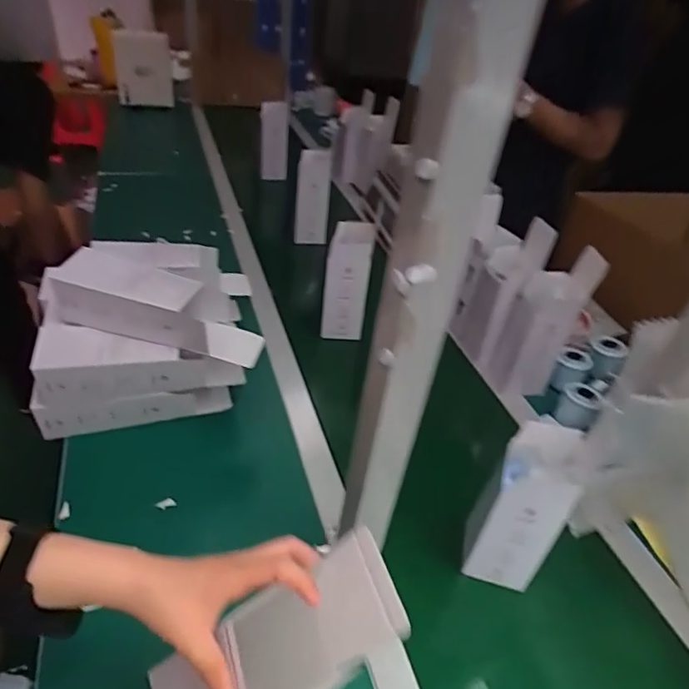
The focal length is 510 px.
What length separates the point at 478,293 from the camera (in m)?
0.879

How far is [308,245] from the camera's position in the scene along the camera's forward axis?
118.7 centimetres

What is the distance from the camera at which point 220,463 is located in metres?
0.663

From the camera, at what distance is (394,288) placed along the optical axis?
349 millimetres

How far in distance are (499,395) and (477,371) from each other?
0.063 meters

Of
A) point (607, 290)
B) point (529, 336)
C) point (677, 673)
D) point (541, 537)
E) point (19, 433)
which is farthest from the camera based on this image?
point (19, 433)

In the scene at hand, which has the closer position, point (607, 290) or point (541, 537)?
point (541, 537)

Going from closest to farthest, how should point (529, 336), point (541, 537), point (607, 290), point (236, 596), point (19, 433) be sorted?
point (236, 596) → point (541, 537) → point (529, 336) → point (607, 290) → point (19, 433)

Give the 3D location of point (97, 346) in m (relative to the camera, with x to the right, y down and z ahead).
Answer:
(-0.319, 0.003, 0.660)

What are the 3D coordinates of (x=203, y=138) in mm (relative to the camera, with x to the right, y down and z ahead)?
(-425, -621, 1541)

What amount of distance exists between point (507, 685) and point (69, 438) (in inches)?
29.21

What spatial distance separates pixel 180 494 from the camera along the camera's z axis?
63.3 centimetres

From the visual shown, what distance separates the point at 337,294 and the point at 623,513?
0.523m

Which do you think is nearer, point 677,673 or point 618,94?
point 677,673

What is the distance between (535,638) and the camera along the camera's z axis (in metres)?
0.765

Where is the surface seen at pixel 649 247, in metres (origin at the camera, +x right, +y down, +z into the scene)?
(0.774, -0.246, 1.298)

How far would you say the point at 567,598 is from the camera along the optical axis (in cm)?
72.4

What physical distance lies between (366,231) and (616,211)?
0.715m

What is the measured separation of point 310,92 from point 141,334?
1499mm

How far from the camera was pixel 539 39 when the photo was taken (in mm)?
820

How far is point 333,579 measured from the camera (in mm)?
369

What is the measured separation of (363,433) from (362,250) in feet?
1.444

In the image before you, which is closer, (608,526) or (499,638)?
(608,526)
